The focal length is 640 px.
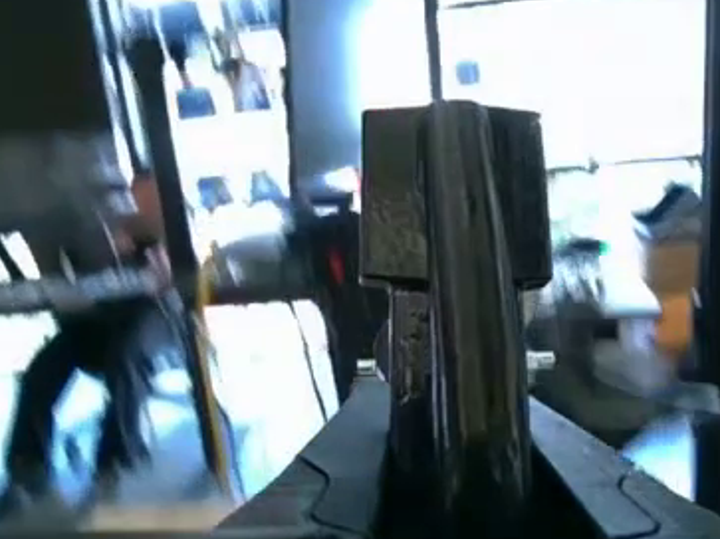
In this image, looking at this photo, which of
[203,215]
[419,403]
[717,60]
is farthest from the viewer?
[203,215]

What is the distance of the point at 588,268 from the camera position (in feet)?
3.434

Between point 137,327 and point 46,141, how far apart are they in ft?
3.514

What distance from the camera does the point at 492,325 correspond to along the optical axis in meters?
0.076

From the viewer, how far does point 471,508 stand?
70 mm

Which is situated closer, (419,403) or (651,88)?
(419,403)

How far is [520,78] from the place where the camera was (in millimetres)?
2949

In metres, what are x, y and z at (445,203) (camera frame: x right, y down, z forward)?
(0.011, -0.008, 0.081)

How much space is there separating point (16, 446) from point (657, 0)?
10.803 feet

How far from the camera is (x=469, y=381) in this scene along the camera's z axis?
74 mm

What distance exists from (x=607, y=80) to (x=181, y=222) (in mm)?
2451

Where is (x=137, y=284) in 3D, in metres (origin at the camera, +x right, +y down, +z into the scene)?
(-0.725, 0.051, 2.100)

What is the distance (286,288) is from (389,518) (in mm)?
938

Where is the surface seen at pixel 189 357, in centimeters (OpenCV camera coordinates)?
(-66.6, 34.7, 249.7)

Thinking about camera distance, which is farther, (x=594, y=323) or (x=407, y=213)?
(x=594, y=323)

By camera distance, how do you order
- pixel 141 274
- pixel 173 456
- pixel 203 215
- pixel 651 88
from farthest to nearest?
pixel 651 88 > pixel 173 456 > pixel 141 274 > pixel 203 215

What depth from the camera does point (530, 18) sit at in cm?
288.7

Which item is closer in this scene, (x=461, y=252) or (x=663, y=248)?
(x=461, y=252)

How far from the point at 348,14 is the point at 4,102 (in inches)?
96.09

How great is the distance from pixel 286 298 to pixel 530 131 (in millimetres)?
932

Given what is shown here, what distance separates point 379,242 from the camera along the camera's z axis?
0.095 meters

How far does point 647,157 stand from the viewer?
9.762 ft

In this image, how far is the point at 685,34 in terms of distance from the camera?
2844 millimetres
